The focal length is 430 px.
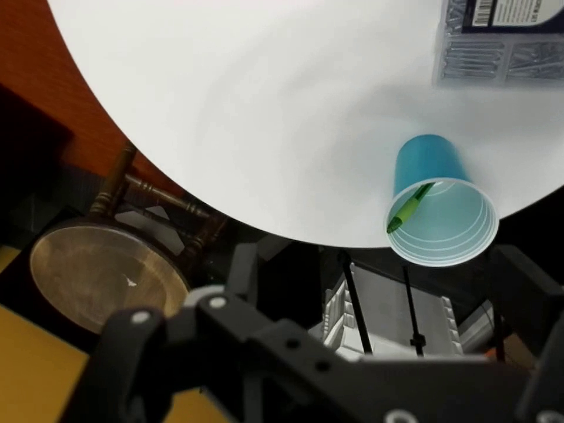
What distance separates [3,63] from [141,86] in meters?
1.104

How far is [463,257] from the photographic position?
15.27 inches

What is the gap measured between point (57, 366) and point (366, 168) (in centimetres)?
136.7

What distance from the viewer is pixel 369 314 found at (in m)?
1.324

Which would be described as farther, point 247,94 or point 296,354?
point 247,94

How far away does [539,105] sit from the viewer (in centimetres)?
40.5

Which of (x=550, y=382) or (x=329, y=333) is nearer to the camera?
(x=550, y=382)

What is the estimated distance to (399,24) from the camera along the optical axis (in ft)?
1.278

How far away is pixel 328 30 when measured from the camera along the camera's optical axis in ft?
1.327

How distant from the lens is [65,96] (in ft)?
4.316

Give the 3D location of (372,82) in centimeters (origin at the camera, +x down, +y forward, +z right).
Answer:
(-12.8, 42.6, 9.0)

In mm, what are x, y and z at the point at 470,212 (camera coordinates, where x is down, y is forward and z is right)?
(1, 405, 178)

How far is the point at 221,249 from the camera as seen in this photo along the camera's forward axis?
5.072 feet

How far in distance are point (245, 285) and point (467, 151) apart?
0.388 metres

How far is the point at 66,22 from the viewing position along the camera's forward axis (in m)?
0.451

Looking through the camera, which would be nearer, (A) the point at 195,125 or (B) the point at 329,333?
(A) the point at 195,125

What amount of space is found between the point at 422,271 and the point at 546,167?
1081 millimetres
